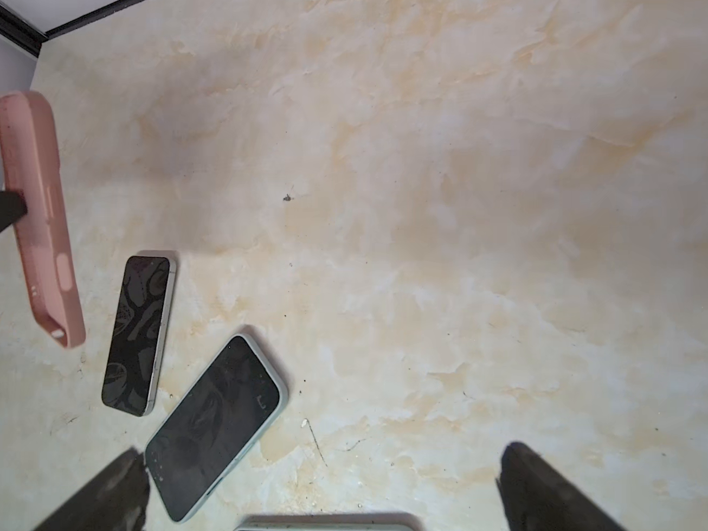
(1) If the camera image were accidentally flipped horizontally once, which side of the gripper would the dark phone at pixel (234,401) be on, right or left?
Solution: right
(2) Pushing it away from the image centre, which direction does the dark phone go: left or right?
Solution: left
